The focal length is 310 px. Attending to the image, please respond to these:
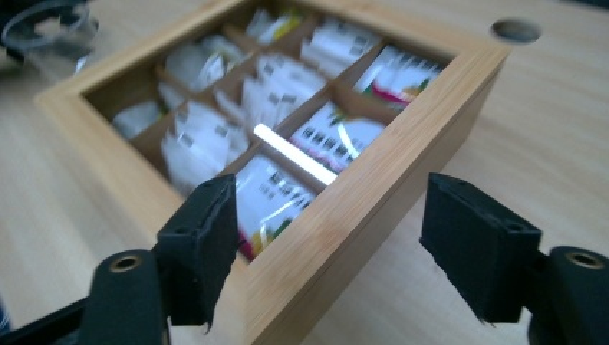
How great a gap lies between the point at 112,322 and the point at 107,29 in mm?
513

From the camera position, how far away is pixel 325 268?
5.40 inches

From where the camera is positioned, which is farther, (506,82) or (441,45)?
(506,82)

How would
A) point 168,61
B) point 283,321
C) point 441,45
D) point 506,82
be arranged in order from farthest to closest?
point 506,82
point 168,61
point 441,45
point 283,321

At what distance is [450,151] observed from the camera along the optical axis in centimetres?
24.0

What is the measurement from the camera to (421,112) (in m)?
0.178

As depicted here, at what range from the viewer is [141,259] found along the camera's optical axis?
0.213 ft

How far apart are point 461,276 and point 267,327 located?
0.246 feet

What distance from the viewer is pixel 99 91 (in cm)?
23.7

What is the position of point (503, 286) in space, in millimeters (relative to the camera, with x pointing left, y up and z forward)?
(-45, -26, 70)

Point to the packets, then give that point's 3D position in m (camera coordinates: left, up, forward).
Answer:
(328, 135), at (-0.015, 0.023, 0.195)

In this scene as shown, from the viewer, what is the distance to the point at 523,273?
6.9cm

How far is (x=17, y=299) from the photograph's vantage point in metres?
0.225

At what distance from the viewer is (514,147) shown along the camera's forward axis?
0.843 feet

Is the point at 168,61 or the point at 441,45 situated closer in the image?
the point at 441,45

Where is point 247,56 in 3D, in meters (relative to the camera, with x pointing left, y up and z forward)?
(0.047, 0.097, 0.262)

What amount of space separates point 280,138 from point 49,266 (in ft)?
0.683

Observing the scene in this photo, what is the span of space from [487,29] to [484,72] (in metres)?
0.214
